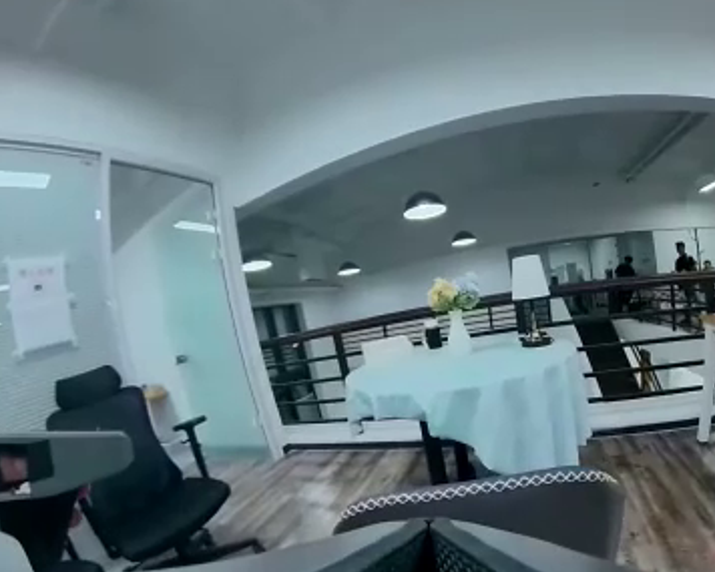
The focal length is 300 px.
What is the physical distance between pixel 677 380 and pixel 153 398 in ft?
16.790

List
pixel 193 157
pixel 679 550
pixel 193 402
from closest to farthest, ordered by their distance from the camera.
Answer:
pixel 679 550 < pixel 193 157 < pixel 193 402

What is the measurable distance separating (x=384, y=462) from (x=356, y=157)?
214.2 centimetres

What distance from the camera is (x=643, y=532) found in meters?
0.551

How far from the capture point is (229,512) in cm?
159.8

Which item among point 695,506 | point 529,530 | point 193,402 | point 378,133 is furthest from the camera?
point 193,402

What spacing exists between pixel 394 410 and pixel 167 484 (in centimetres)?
126.8

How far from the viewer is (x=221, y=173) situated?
100.65 inches

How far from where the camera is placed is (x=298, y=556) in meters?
0.064

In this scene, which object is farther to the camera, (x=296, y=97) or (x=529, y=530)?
(x=296, y=97)

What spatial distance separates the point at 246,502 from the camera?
1.692m

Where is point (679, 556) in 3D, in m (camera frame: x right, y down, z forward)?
(1.053, 0.856, 0.371)

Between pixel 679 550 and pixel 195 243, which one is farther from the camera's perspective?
pixel 195 243

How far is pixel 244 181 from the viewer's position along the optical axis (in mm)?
2680

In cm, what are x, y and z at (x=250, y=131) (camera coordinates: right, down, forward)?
(-95.8, -136.1, 268.9)

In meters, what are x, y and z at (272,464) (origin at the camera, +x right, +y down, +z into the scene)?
(-0.754, 1.385, 2.202)

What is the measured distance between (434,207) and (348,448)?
2.727m

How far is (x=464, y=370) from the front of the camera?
939 millimetres

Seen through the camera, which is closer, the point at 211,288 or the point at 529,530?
the point at 529,530

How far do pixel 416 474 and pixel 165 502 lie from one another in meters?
1.348

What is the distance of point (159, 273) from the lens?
2.852 meters

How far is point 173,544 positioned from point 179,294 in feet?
7.335

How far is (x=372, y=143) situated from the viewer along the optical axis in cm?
212.5
